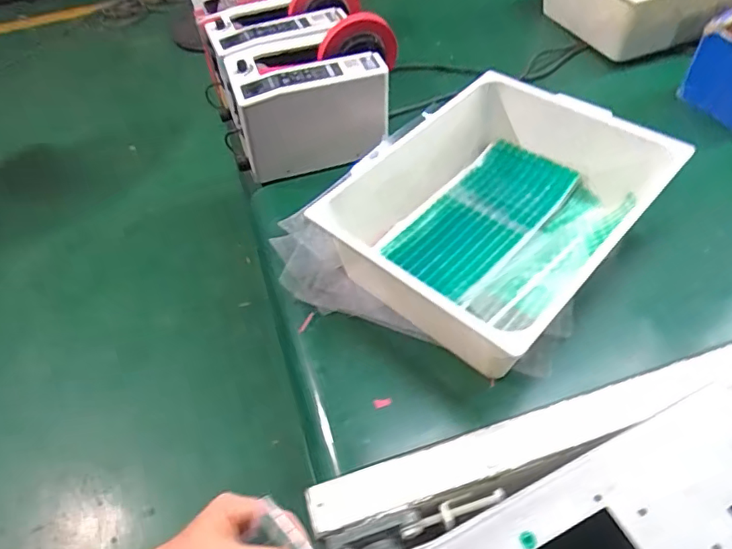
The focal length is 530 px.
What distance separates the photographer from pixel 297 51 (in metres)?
0.78

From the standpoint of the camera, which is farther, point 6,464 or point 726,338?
point 6,464

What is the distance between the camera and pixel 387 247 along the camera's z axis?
2.268 feet

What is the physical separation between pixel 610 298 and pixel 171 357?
1407 mm

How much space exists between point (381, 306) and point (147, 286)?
1310mm

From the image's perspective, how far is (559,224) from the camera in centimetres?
70.6

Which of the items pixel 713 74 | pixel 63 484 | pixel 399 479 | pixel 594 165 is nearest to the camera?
pixel 399 479

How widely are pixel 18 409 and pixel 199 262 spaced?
0.74 m

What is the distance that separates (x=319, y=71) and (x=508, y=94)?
10.21 inches

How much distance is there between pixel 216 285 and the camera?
5.367ft

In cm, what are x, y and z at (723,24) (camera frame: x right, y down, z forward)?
(52.4, -36.5, 78.3)

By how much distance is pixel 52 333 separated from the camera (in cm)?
175.8

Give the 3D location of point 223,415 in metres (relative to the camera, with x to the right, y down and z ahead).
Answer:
(-0.447, 0.440, 1.659)

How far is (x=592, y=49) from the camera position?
95.3cm

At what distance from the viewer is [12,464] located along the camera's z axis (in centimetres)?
162.0

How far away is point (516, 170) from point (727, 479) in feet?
1.53

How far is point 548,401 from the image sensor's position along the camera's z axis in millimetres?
555

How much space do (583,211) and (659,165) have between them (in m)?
0.12

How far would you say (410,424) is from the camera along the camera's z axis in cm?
55.3

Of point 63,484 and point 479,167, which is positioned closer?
point 479,167

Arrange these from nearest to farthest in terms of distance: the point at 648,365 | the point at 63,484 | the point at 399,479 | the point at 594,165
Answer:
the point at 399,479 → the point at 648,365 → the point at 594,165 → the point at 63,484

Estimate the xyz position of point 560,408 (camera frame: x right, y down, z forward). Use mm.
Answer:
(200, 137, 548)
